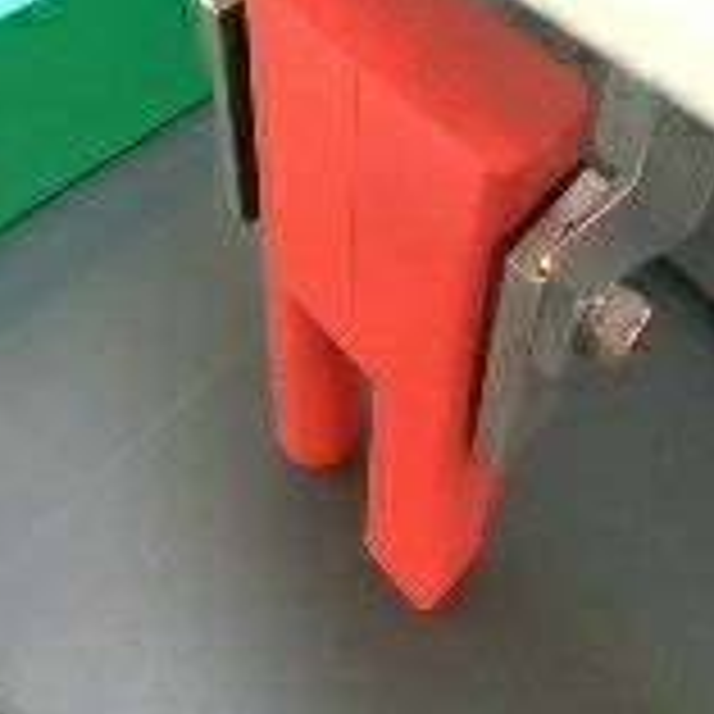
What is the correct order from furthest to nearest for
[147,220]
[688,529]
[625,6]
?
1. [147,220]
2. [688,529]
3. [625,6]

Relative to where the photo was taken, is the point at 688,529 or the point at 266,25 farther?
the point at 688,529

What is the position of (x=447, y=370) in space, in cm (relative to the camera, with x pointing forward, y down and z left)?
(12.6, 0.2, -1.6)

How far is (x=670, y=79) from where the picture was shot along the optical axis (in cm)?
7.3

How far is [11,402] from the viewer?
199 mm

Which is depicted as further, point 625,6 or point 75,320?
point 75,320

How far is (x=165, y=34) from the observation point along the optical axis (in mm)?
247

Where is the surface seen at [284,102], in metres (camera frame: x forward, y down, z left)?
(0.131, -0.034, 0.013)

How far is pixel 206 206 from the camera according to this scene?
243mm

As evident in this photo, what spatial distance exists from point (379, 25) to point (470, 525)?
0.086 m

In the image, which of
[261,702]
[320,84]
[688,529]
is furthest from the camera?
[688,529]

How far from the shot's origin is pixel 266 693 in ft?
0.528

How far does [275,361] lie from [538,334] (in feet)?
0.272

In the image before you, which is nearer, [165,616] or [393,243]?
[393,243]

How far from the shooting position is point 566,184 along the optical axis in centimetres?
11.3

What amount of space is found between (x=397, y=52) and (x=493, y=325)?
36 mm

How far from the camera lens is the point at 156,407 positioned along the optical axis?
201mm

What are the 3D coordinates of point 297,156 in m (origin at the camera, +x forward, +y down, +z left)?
(0.135, -0.028, 0.011)

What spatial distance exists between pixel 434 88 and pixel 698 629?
12.7cm

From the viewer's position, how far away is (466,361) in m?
0.124

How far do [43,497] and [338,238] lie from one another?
10.4 cm

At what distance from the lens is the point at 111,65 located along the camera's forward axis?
23.7 cm

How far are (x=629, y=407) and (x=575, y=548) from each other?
0.139 feet
